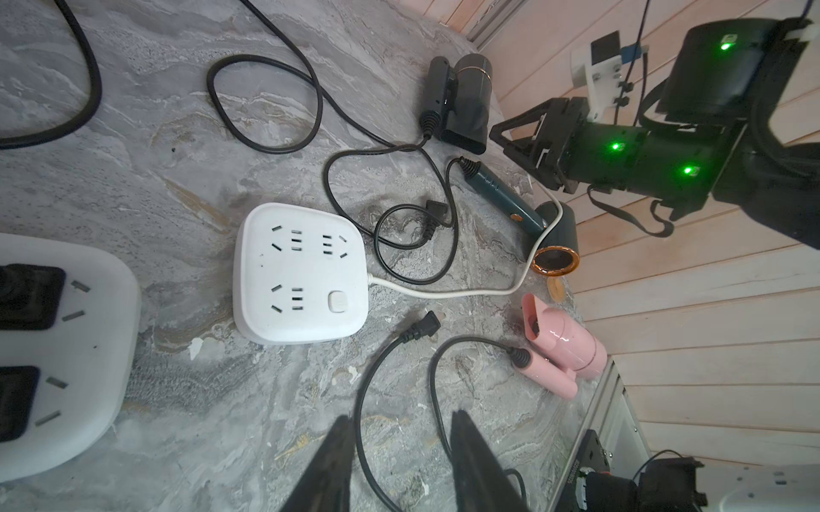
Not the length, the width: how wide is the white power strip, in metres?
0.098
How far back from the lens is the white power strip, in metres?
0.211
